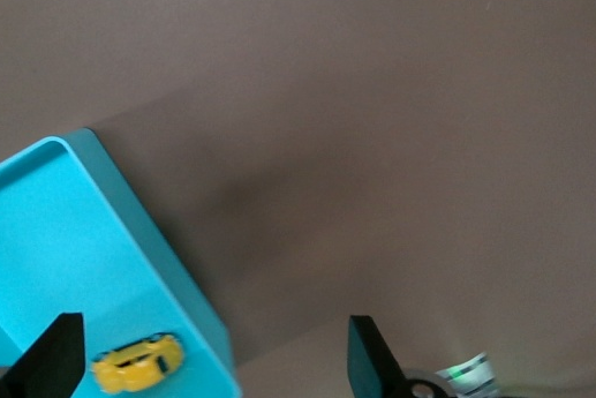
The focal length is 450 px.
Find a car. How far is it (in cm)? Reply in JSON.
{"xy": [134, 367], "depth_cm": 50.0}
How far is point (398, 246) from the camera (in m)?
0.53
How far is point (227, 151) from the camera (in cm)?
48.9
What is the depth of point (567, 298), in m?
0.57
